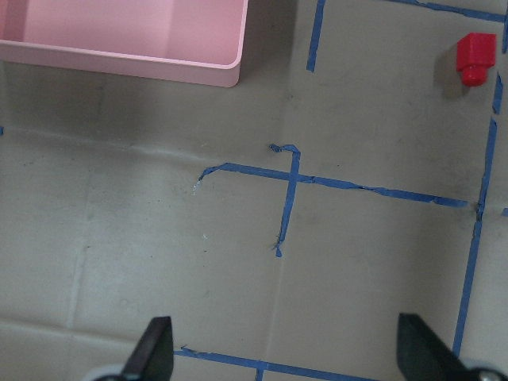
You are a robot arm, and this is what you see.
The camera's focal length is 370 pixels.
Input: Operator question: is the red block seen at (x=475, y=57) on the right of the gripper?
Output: Yes
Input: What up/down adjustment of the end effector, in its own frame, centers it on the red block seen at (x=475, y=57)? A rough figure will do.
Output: Up 7 inches
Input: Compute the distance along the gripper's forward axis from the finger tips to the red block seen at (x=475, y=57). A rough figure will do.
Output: 11 inches
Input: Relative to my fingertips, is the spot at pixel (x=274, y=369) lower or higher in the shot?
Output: Lower
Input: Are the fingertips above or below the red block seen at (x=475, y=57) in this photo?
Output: Below
